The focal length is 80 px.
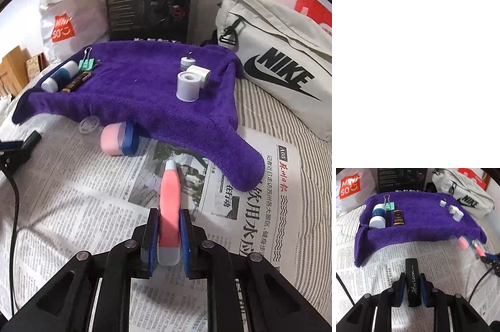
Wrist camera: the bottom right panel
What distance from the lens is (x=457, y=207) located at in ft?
0.758

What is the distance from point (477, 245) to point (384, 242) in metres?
0.249

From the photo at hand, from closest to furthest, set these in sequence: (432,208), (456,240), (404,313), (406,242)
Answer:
(404,313)
(406,242)
(456,240)
(432,208)

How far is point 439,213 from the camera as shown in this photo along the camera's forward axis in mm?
227

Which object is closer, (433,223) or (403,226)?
(403,226)

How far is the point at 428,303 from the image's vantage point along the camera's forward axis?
2.44 inches

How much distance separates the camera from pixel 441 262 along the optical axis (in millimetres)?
145

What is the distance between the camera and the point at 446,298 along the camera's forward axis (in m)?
0.066

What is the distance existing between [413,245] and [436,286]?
0.090m

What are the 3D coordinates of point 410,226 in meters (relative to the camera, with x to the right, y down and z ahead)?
(-0.012, -0.041, 0.129)

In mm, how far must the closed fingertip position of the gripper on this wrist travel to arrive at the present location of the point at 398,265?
30

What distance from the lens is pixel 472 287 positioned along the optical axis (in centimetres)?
12.5

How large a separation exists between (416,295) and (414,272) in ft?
0.120

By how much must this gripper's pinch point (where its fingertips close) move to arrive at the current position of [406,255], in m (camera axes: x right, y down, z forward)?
(-0.011, -0.034, 0.015)

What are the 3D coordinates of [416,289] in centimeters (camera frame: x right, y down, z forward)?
(-0.2, 5.8, 10.1)

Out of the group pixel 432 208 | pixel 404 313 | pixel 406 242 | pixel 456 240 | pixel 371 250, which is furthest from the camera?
pixel 432 208

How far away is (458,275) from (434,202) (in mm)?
271

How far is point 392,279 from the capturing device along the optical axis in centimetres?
11.6

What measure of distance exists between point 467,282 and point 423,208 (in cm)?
23.7

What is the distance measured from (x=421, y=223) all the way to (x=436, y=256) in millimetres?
90

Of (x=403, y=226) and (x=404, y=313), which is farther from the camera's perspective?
(x=403, y=226)

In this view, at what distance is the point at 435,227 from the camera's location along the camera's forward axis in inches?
5.46

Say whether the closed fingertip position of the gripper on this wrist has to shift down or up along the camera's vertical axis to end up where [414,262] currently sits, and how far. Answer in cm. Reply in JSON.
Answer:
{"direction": "up", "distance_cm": 2.3}

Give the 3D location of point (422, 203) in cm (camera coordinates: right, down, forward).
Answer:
(1.8, -16.7, 24.4)

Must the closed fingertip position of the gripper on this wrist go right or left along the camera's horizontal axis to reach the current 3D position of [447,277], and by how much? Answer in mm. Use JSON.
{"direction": "right", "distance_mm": 66}

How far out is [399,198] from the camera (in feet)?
0.761
